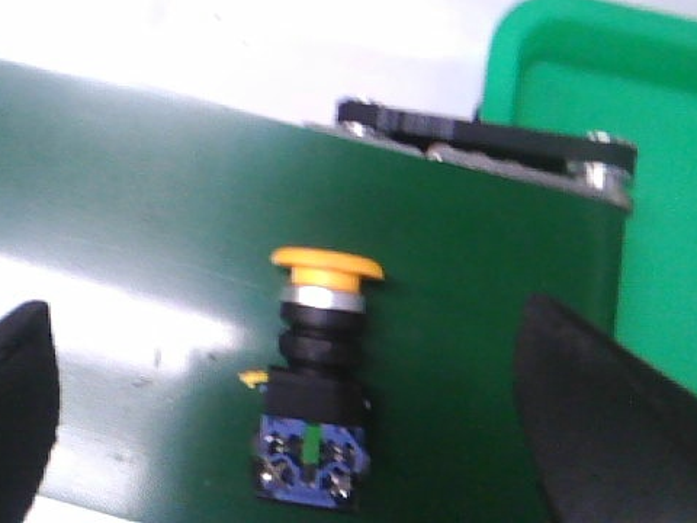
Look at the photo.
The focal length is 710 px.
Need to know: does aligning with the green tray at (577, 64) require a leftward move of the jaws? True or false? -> false
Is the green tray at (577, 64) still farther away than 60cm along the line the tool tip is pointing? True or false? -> false
